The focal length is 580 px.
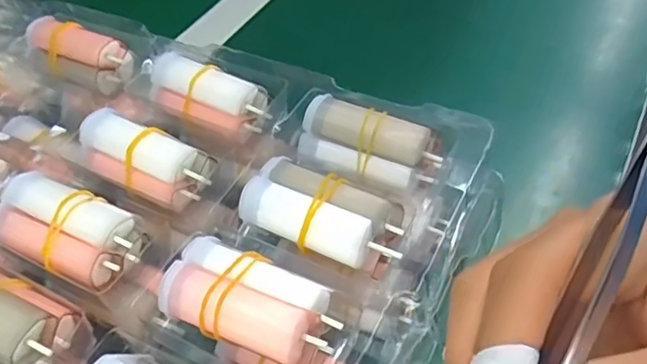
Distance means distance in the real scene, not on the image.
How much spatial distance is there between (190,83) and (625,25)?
94.3 cm

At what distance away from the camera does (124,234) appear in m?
0.257

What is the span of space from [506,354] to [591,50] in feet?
3.463

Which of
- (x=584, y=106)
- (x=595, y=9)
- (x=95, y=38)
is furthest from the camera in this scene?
(x=584, y=106)

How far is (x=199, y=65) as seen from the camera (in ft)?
1.045

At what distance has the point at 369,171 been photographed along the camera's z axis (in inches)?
10.91

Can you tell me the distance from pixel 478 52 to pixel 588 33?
0.611ft

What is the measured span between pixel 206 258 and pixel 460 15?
904mm

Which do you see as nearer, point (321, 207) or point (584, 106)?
point (321, 207)

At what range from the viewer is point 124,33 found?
1.187ft

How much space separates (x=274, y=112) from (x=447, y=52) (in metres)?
0.837

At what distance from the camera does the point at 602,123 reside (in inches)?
46.39

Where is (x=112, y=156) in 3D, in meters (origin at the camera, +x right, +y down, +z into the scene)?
(-0.105, -0.012, 0.288)

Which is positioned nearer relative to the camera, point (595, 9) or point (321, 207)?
point (321, 207)

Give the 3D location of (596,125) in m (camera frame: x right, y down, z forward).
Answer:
(0.556, -0.115, 1.187)

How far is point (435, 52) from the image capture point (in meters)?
1.100

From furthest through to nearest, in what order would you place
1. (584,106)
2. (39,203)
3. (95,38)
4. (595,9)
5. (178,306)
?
(584,106) → (595,9) → (95,38) → (39,203) → (178,306)

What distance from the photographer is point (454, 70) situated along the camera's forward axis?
1.128 metres

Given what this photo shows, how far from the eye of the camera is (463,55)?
3.576 feet

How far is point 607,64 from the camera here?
1071 mm

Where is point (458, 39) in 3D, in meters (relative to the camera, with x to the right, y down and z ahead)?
(0.247, -0.260, 1.065)

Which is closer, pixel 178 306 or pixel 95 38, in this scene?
pixel 178 306
